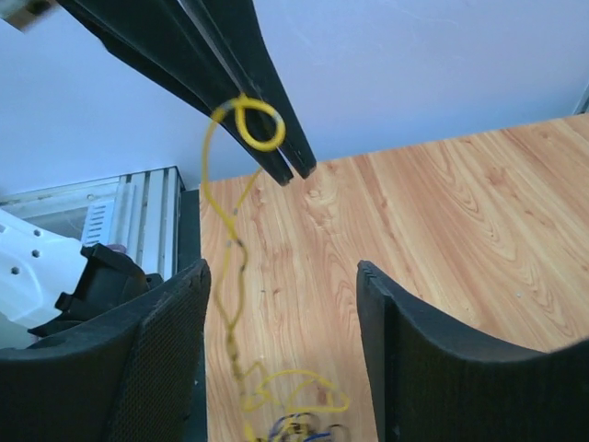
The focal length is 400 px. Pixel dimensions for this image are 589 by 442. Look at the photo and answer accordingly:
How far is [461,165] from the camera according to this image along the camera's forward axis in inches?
23.26

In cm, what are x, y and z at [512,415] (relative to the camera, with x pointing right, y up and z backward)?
(2.6, -2.3, -4.7)

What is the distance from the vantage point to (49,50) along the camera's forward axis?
1.574 ft

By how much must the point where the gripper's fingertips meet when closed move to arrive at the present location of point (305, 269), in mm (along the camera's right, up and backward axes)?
(17, -41, -343)

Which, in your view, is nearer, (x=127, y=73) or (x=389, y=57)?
(x=127, y=73)

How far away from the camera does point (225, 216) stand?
0.554 m

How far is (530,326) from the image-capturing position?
0.418m

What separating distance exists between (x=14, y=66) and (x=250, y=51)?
1.763 feet

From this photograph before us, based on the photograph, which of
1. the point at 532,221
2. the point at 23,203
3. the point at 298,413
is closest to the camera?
the point at 298,413

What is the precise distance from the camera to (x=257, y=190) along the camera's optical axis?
59.4 centimetres

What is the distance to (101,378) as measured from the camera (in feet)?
0.215

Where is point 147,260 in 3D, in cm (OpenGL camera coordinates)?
(-19.2, -5.1, -51.9)

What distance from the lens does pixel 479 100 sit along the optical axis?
0.643 m

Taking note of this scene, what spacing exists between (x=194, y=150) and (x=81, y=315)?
36.9 cm

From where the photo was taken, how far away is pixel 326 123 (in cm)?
62.5

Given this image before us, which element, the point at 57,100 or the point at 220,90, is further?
the point at 57,100

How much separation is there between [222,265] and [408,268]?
23.2 cm

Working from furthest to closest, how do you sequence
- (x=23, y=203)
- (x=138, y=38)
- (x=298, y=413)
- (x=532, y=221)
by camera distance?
(x=23, y=203), (x=532, y=221), (x=298, y=413), (x=138, y=38)

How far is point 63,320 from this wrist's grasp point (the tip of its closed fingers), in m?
0.239

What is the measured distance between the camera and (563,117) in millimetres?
702

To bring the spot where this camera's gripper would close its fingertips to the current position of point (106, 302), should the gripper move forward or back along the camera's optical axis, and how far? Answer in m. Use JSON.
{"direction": "forward", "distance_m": 0.176}

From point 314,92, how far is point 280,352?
36.8 cm

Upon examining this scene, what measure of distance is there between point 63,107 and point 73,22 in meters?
0.120

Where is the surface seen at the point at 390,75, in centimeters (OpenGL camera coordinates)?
(14.3, 21.5, -58.2)

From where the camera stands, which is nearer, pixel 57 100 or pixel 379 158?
pixel 57 100

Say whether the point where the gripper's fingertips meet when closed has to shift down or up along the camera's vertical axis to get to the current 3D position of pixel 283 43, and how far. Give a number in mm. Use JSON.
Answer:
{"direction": "up", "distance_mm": 254}

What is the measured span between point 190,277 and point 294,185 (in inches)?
18.84
